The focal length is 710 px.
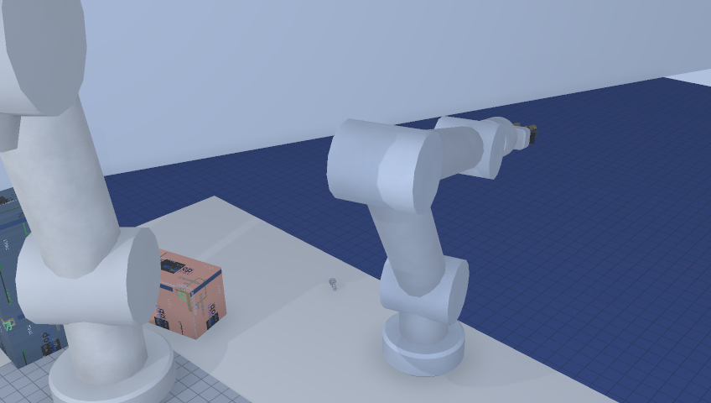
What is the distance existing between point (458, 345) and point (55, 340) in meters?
0.514

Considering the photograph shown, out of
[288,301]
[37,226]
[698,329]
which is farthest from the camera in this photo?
[698,329]

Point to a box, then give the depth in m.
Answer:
(189, 295), 0.912 m

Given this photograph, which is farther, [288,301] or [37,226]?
[288,301]

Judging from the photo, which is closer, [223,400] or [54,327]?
[223,400]

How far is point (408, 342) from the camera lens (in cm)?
87.6

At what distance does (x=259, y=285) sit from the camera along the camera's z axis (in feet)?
3.475

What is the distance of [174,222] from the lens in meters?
1.238

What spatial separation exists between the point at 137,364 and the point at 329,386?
0.744 ft

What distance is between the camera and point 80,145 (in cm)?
67.5

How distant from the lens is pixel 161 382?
2.721 feet

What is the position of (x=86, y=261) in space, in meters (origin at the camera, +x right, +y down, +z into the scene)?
(-0.276, 0.062, 0.734)

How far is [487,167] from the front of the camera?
3.212 feet

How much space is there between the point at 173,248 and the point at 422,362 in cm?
49.8

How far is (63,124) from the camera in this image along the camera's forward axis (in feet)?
2.124

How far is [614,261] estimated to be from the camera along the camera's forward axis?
2657mm

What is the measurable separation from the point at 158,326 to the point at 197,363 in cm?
10.4

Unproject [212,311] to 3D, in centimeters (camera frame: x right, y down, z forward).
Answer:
(-19.3, 14.8, 96.3)
